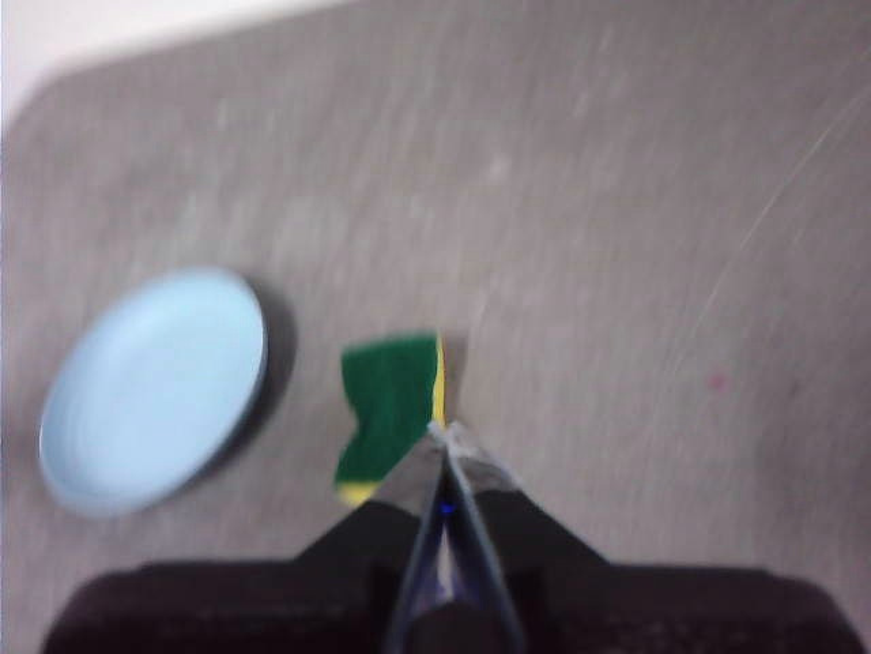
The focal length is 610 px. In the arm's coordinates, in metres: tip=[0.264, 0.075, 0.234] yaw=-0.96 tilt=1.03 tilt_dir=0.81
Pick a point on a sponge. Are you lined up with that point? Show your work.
Sponge: at (392, 410)
Spot straight below the gripper: (580, 631)
Offset right in the image ≈ -0.092 m
Offset up in the image ≈ 0.117 m
Image right, in the arm's axes = (cos(yaw), sin(yaw)) = (cos(-0.96), sin(-0.96)) = (0.574, -0.819)
Image up, in the arm's axes = (-sin(yaw), cos(yaw)) = (0.819, 0.574)
Move = offset right * image right + offset up * image up = -0.092 * (0.574, -0.819) + 0.117 * (0.819, 0.574) = (0.043, 0.143) m
Target = tip + move = (0.264, 0.075) + (0.043, 0.143) = (0.307, 0.218) m
Distance to move = sqrt(0.043^2 + 0.143^2) = 0.149 m
Lined up (within 0.02 m)? 0.149 >= 0.02, so no
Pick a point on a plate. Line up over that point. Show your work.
Plate: at (154, 390)
Spot straight below the gripper: (580, 631)
Offset right in the image ≈ -0.309 m
Offset up in the image ≈ 0.186 m
Image right, in the arm's axes = (cos(yaw), sin(yaw)) = (cos(-0.96), sin(-0.96)) = (0.574, -0.819)
Image up, in the arm's axes = (-sin(yaw), cos(yaw)) = (0.819, 0.574)
Move = offset right * image right + offset up * image up = -0.309 * (0.574, -0.819) + 0.186 * (0.819, 0.574) = (-0.025, 0.360) m
Target = tip + move = (0.264, 0.075) + (-0.025, 0.360) = (0.239, 0.435) m
Distance to move = sqrt((-0.025)^2 + 0.360^2) = 0.361 m
Already lined up (within 0.02 m)? 0.361 >= 0.02, so no
